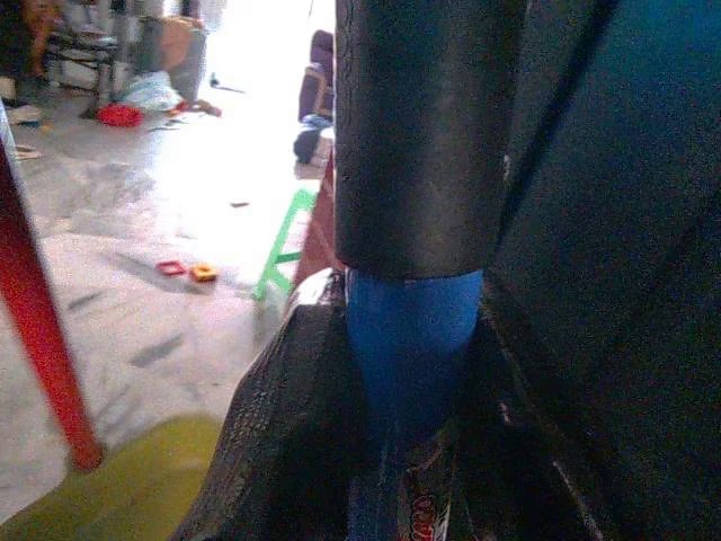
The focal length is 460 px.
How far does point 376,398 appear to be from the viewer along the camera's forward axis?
0.230ft

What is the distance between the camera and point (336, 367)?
65 millimetres

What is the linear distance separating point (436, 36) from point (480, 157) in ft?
0.051

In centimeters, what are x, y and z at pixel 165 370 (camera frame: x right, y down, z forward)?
(-45.2, 24.3, 106.9)

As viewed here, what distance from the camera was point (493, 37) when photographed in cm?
5.6

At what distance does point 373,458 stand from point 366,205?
0.040 m

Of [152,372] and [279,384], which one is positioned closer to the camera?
[279,384]

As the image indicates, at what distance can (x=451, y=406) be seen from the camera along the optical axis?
71 mm

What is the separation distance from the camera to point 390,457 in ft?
0.242

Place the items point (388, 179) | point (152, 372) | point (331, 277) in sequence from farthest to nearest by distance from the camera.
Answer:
point (152, 372)
point (331, 277)
point (388, 179)

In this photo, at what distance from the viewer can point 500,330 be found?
67mm

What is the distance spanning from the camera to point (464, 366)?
70 millimetres

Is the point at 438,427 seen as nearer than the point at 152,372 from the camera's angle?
Yes

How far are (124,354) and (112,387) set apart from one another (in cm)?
10.2

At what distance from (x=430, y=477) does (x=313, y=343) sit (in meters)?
0.031

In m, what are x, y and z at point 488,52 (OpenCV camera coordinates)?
(0.016, -0.026, 0.056)

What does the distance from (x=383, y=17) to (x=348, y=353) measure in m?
0.045

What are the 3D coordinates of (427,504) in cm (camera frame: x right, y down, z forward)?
(1.2, 4.1, 7.9)

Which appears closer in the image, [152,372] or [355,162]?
[355,162]

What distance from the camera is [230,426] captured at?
0.065 m

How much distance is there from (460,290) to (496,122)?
2.2cm

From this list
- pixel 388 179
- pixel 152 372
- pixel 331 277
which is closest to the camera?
pixel 388 179

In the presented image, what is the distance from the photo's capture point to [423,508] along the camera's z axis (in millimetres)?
80
